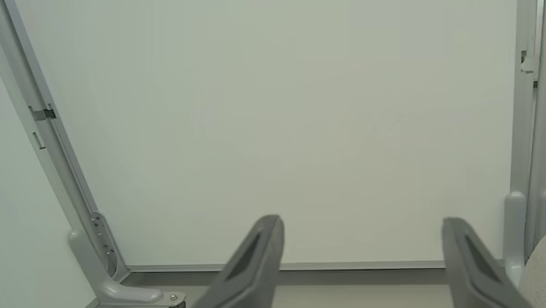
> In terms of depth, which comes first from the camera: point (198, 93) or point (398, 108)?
The nearer to the camera, of point (198, 93) and point (398, 108), is point (398, 108).
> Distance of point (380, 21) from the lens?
The depth of point (380, 21) is 27 inches.
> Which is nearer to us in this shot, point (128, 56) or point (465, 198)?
Of point (128, 56) and point (465, 198), the one in front from the camera's view is point (465, 198).
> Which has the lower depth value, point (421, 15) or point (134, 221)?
Of point (421, 15) and point (134, 221), the camera is closer to point (421, 15).
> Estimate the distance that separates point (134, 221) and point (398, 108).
The segment joining point (134, 221) and point (398, 108) has a length of 27 inches.
